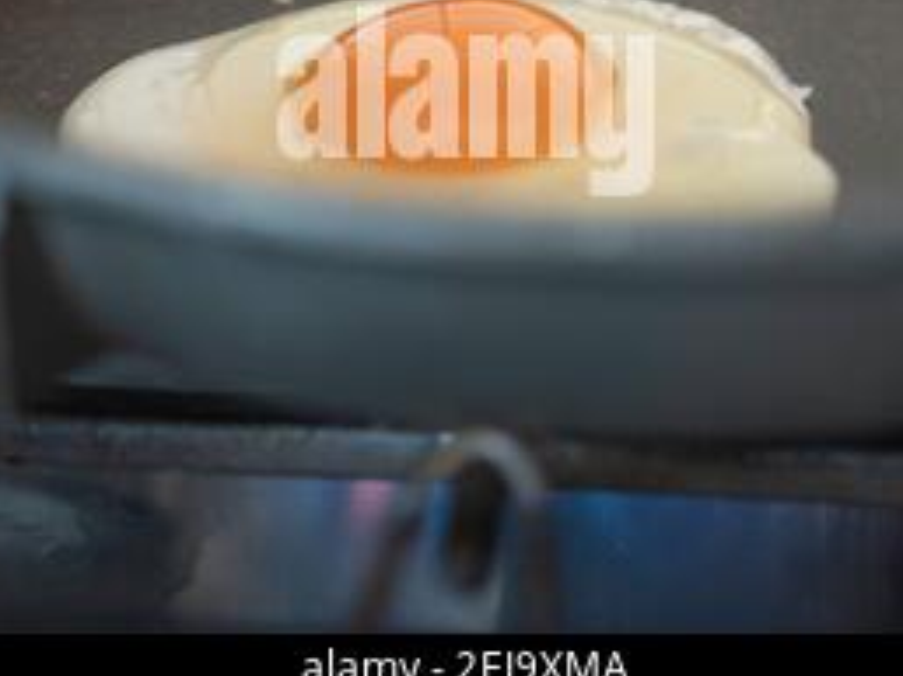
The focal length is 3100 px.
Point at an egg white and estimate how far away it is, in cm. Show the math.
Location: (694, 110)
Edge pixels: (78, 103), (806, 124)
Size in the image = √((806 − 78)² + (124 − 103)²) = 728 px
Physical size ≈ 9.9 cm
Depth = focal length × physical size ÷ size in the image = 3100 × 9.9 ÷ 728 = 42.2 cm
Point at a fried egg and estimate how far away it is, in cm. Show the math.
Location: (477, 110)
Edge pixels: (85, 96), (806, 117)
Size in the image = √((806 − 85)² + (117 − 96)²) = 721 px
Physical size ≈ 9.7 cm
Depth = focal length × physical size ÷ size in the image = 3100 × 9.7 ÷ 721 = 41.7 cm
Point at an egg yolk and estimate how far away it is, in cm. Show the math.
Location: (481, 103)
Edge pixels: (306, 71), (607, 89)
Size in the image = √((607 − 306)² + (89 − 71)²) = 302 px
Physical size ≈ 4.0 cm
Depth = focal length × physical size ÷ size in the image = 3100 × 4.0 ÷ 302 = 41.1 cm
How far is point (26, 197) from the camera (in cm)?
32.9
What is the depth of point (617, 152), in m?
0.407
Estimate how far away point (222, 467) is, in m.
0.394
